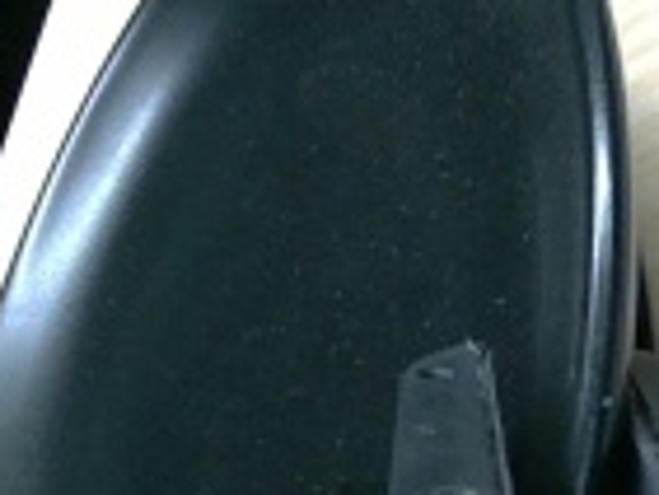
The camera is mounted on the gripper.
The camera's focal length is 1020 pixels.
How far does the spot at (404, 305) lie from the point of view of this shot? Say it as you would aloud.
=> Seventeen centimetres.
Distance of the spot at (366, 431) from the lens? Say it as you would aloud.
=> Seventeen centimetres.
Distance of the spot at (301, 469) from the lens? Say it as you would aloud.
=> Eighteen centimetres.
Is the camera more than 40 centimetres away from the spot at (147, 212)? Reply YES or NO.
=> NO.
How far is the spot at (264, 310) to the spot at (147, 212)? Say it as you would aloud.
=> Five centimetres.
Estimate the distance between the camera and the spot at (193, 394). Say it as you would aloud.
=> Twenty-two centimetres.
